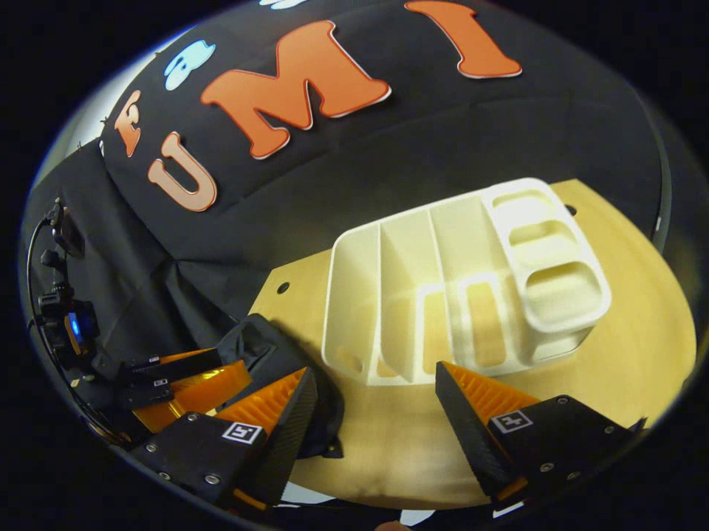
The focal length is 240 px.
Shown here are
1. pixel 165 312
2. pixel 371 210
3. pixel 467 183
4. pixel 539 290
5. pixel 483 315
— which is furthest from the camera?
pixel 165 312

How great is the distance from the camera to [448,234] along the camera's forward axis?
1.140ft

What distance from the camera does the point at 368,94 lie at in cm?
34.6

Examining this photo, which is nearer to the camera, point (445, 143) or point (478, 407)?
point (478, 407)

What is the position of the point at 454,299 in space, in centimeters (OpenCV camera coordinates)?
(17.7, 6.7, 39.2)

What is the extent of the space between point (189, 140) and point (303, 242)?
529 millimetres

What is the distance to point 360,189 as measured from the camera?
57.4 cm

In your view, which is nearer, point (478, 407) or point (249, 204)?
point (478, 407)

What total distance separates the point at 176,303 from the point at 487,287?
115.7 cm

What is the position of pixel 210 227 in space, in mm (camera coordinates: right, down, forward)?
(-521, -158, 737)

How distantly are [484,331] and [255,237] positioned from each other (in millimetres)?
746

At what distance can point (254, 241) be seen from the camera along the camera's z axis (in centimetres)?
78.8

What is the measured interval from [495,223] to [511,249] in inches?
1.88

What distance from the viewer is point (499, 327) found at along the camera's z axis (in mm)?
314

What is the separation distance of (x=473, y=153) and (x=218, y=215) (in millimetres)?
766

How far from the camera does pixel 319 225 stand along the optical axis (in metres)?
0.70

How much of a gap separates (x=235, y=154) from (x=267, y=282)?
0.56 meters

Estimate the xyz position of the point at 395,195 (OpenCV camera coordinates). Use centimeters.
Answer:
(10.3, -20.4, 57.6)

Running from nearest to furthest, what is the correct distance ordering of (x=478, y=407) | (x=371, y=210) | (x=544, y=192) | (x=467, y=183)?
(x=478, y=407), (x=544, y=192), (x=467, y=183), (x=371, y=210)

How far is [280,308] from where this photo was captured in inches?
27.42

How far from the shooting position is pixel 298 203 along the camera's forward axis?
2.058ft

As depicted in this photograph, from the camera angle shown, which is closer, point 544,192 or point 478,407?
point 478,407

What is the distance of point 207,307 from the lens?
97.1 cm
